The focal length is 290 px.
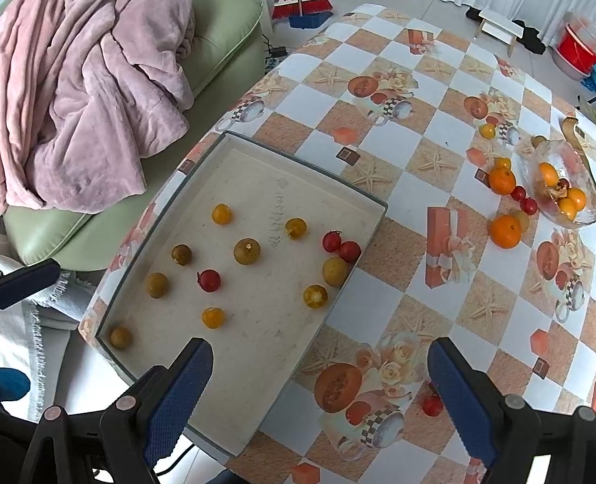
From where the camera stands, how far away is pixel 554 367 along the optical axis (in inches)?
8.81

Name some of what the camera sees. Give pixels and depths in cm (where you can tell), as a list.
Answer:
- glass bowl (564, 185)
- bench (425, 161): 32.8 cm

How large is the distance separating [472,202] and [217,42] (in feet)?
2.413

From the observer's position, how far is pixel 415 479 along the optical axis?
0.212 metres

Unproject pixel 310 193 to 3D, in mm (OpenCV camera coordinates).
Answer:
(13, -54, 324)

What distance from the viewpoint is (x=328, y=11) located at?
4.209ft

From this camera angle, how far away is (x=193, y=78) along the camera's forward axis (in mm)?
641

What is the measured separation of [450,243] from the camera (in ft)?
0.957

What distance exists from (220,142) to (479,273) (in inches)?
13.15

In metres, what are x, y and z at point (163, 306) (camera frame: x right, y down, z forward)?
(-0.153, 0.070, 0.301)

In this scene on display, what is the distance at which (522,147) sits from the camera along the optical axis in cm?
32.3

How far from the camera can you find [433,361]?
0.101 metres

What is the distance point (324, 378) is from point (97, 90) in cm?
63.3

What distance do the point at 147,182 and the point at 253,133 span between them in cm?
46.3

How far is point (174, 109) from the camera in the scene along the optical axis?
53.2cm

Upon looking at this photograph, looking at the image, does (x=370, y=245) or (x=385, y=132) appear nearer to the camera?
(x=370, y=245)

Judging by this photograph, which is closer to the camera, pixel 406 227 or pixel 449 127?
pixel 406 227

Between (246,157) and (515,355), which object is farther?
(246,157)
